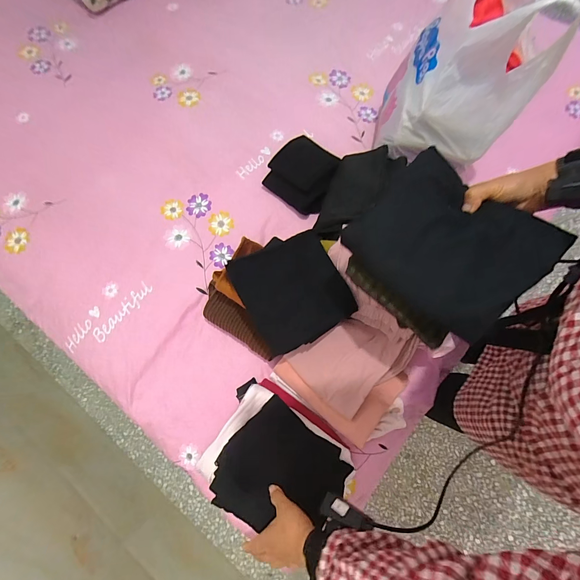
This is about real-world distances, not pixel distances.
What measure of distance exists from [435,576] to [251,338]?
0.468 m

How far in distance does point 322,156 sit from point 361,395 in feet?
1.953

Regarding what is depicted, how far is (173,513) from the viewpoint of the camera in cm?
100.3

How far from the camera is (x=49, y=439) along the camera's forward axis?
88.5 cm

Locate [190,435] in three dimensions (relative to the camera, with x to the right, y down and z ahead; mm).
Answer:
(-214, 315, 643)

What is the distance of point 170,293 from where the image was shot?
72.4 cm

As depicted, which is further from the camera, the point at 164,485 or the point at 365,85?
the point at 164,485

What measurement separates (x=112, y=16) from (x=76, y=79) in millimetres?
236

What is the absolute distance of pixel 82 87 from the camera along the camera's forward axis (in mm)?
916

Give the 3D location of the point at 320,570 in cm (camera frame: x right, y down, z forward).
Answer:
(3.4, 30.7, 32.6)

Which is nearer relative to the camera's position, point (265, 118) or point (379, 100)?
point (265, 118)

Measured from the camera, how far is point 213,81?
889 millimetres

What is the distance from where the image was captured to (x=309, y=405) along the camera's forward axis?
635mm

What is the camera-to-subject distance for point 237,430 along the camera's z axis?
568mm

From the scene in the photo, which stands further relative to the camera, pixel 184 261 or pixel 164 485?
pixel 164 485

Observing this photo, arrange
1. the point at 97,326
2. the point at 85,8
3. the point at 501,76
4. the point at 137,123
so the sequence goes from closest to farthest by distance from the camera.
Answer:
the point at 501,76, the point at 97,326, the point at 137,123, the point at 85,8

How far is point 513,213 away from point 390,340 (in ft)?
0.993

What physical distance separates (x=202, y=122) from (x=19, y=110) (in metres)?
0.541

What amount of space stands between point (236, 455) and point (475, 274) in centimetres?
50.0

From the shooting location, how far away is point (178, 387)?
2.223ft

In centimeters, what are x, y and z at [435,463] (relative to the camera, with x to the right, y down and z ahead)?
(52.5, 62.7, 107.8)

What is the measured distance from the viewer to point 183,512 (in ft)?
3.388

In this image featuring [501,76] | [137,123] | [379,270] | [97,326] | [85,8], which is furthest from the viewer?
[85,8]
